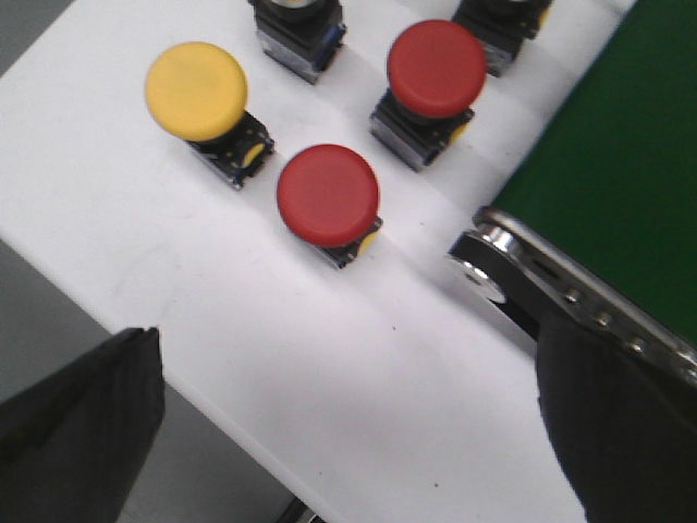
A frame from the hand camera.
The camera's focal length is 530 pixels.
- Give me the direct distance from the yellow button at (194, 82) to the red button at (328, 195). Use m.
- They're about 0.066 metres apart.
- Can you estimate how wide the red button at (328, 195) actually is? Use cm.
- Around 3.7 centimetres, I'd say.
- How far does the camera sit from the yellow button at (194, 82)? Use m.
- Close to 0.200 metres.
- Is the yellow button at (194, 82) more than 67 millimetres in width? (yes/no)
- No.
